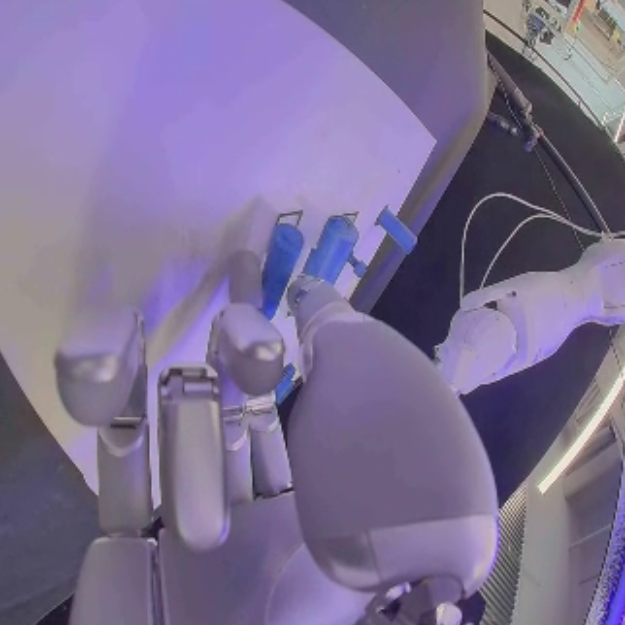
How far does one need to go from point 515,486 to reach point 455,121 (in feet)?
4.112

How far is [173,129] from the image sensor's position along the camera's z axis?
0.218 feet

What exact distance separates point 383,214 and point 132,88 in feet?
0.768

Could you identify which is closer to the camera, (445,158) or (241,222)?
(241,222)

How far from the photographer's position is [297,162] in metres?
0.123

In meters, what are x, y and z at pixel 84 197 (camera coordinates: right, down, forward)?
(-0.062, -0.027, 0.054)

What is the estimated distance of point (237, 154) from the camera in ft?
0.303

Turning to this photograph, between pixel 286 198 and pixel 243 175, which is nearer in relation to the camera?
pixel 243 175

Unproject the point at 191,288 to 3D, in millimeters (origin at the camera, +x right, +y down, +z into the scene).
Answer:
(-56, -10, 114)

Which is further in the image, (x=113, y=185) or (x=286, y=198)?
(x=286, y=198)

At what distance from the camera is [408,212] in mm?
389

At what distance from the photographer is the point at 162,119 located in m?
0.062

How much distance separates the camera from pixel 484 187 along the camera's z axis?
61.8 cm

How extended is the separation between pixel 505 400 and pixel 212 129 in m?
1.184

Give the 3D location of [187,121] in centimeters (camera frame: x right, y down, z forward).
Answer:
(-3.8, -4.9, 6.8)

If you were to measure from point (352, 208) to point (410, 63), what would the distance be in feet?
0.324

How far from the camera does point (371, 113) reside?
14.7 centimetres

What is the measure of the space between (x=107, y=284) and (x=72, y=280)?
1.4 cm

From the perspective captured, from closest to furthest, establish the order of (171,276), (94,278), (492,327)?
(94,278) < (171,276) < (492,327)

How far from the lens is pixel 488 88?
0.380 m

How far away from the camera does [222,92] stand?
0.072 metres

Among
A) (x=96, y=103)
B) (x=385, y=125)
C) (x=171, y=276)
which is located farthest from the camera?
(x=385, y=125)

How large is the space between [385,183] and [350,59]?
13.6 centimetres
